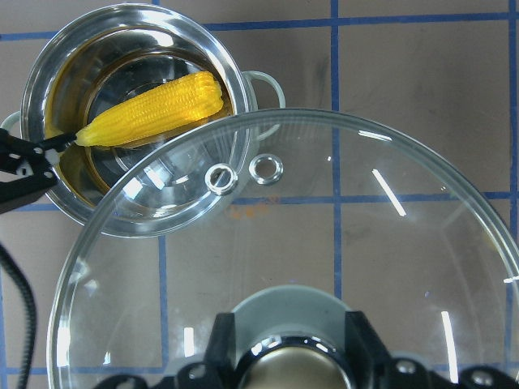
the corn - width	47 millimetres
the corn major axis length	169 millimetres
